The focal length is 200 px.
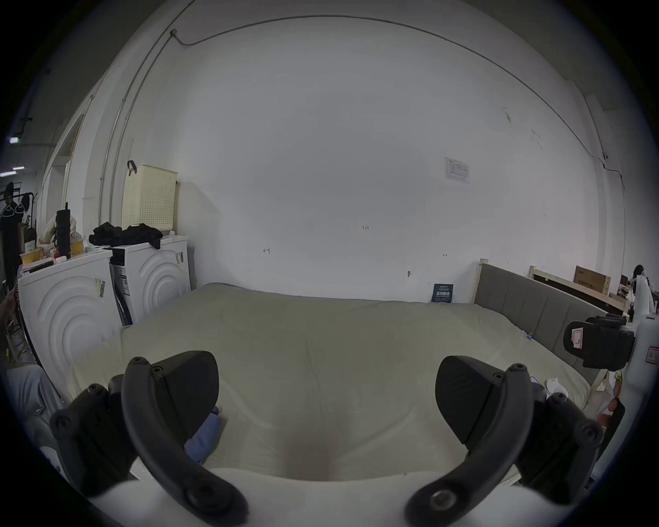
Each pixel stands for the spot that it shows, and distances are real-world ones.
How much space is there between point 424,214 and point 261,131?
4.150 feet

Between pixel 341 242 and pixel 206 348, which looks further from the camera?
pixel 341 242

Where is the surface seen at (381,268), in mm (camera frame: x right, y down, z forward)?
(342, 28, 1263)

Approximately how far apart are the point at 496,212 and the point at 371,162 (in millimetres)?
1098

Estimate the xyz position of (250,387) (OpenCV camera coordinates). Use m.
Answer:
(-0.225, 0.347, 0.448)

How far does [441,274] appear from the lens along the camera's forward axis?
1264 millimetres

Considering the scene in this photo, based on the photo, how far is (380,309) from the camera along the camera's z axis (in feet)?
3.53

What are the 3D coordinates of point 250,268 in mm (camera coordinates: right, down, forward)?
(-549, 27, 1279)

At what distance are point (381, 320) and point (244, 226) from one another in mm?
1043

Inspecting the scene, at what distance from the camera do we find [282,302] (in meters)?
1.07

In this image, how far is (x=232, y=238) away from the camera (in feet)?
4.10

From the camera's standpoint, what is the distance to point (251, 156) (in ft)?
3.74

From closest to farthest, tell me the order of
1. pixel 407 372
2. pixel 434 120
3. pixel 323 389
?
pixel 323 389
pixel 407 372
pixel 434 120

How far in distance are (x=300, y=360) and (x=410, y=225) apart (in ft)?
3.45

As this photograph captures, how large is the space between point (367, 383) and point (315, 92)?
5.535 ft

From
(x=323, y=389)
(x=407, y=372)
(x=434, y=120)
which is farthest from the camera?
(x=434, y=120)

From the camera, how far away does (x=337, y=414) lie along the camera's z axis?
0.40m

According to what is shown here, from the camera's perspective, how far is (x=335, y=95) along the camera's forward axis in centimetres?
103.8

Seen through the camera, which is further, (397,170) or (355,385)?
(397,170)

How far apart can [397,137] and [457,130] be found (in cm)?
54.5

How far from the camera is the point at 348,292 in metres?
1.29

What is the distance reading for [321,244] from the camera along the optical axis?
1241 millimetres

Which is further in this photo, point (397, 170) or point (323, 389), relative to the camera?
point (397, 170)
